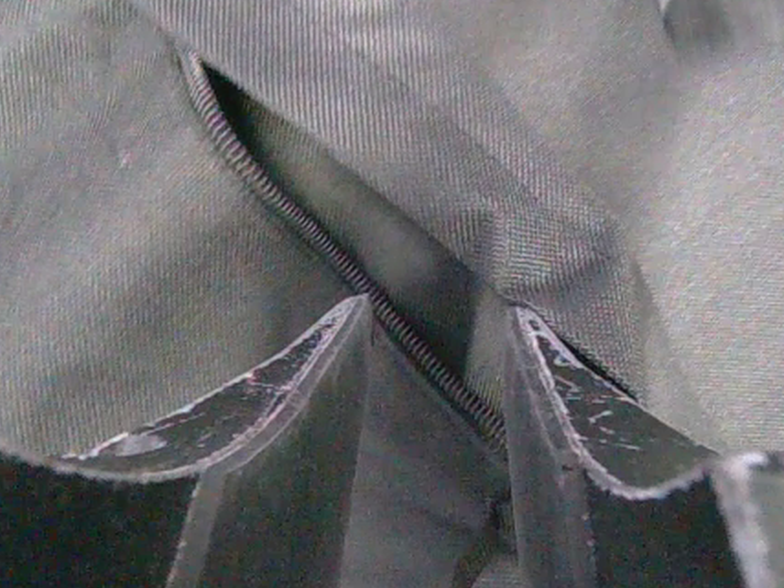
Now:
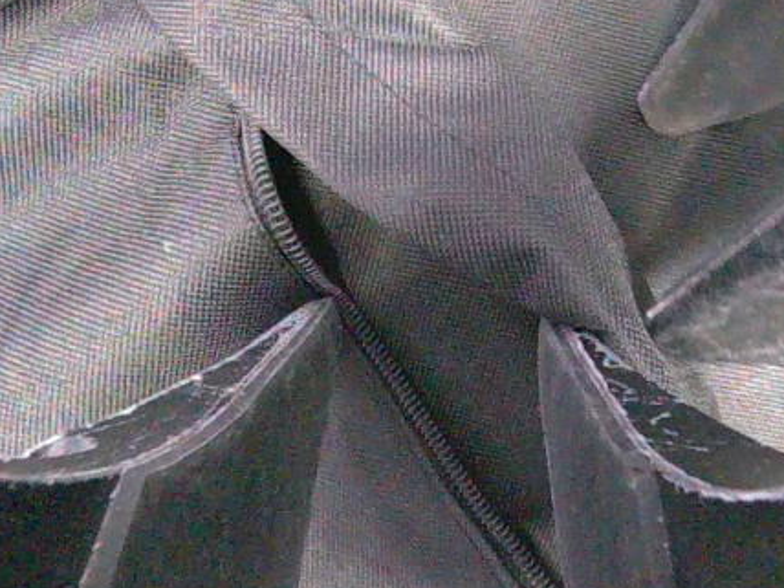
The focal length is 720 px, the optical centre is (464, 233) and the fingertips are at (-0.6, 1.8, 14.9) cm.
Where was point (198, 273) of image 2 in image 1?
[159, 195]
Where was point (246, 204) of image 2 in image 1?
[194, 129]
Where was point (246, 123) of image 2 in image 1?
[185, 55]
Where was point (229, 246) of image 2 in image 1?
[184, 167]
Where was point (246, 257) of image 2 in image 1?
[201, 177]
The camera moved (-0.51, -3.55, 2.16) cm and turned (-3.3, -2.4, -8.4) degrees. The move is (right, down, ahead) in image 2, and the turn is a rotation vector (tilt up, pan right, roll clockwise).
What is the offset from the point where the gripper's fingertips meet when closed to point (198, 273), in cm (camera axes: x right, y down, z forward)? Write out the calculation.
Same point in image 1: (159, 195)
Lens distortion: small
Without the rotation = (159, 195) rotated by (3.3, 2.4, 8.4) degrees = (204, 113)
Parallax in y = 113 - 273 = -160 px
Pixels from centre = 113 - 233 = -120 px
Depth = (focal length × move down - pixels from centre × move ahead) / parallax = (720 × (-3.55) - (-120) × 2.16) / (-160) = (-2556 - (-259.2)) / (-160) = -2296.8 / (-160) = 14.4 cm
Right of the camera = (x - centre x) × depth / focal length = (198 - 464) × 14.4 / 720 = -5.3 cm
Down from the camera = (y - centre y) × depth / focal length = (273 - 233) × 14.4 / 720 = 0.8 cm
From the fingertips = (right, down, depth) - fingertips = (-5.3, 0.8, 14.4) - (-0.6, 1.8, 14.9) = (-4.7, -1.0, -0.5) cm
Between the fingers? maybe
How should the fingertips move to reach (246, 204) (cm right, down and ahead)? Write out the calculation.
Same point in image 1: (194, 129)
Lens distortion: small
Without the rotation = (194, 129) rotated by (3.3, 2.4, 8.4) degrees = (246, 52)
Parallax in y = 52 - 204 = -152 px
Pixels from centre = 52 - 233 = -181 px
Depth = (focal length × move down - pixels from centre × move ahead) / parallax = (720 × (-3.55) - (-181) × 2.16) / (-152) = (-2556 - (-390.96)) / (-152) = -2165.04 / (-152) = 14.2 cm
Right of the camera = (x - centre x) × depth / focal length = (246 - 464) × 14.2 / 720 = -4.3 cm
Down from the camera = (y - centre y) × depth / focal length = (204 - 233) × 14.2 / 720 = -0.6 cm
From the fingertips = (right, down, depth) - fingertips = (-4.3, -0.6, 14.2) - (-0.6, 1.8, 14.9) = (-3.7, -2.4, -0.7) cm
Between the fingers? no
